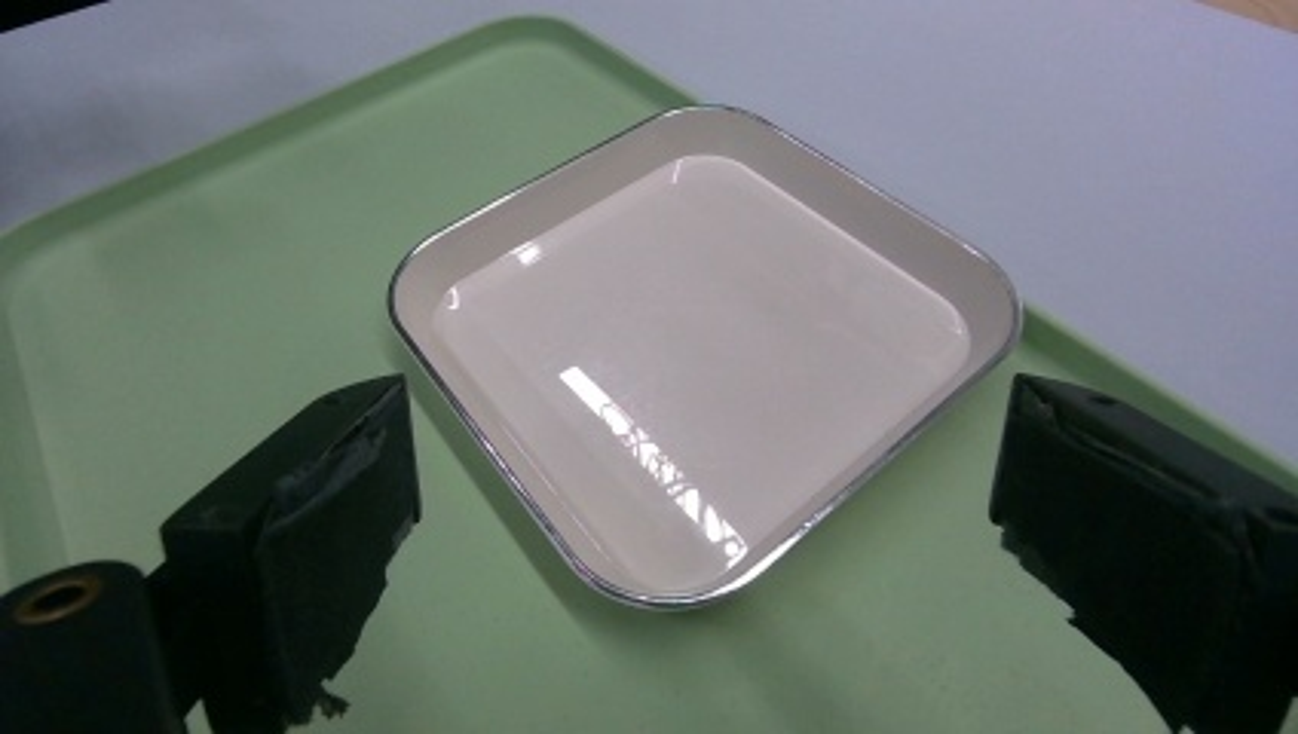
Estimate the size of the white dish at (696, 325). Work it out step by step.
Physical size ≈ 15.2 cm
Edge pixels: (508, 479), (855, 179)
Size in pixels = √((855 - 508)² + (479 - 179)²) = 459 px
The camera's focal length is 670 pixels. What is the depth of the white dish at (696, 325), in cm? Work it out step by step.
Distance from the camera = focal length · physical size / size in pixels = 670 · 15.2 / 459 = 22.2 cm
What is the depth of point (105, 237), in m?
0.26
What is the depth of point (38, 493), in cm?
19.4
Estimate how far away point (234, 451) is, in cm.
20.2
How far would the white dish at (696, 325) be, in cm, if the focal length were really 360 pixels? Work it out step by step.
Distance from the camera = focal length · physical size / size in pixels = 360 · 15.2 / 459 = 11.9 cm
